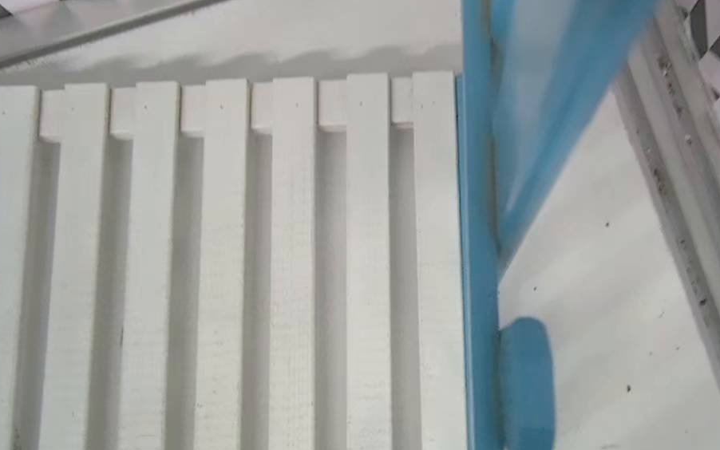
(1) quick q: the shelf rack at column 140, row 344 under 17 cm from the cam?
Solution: no
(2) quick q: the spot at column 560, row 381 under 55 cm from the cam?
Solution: yes
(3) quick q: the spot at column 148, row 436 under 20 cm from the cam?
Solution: no
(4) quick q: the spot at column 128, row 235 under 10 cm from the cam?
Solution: no
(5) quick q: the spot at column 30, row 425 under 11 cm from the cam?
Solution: no
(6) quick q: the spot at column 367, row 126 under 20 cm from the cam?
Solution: no
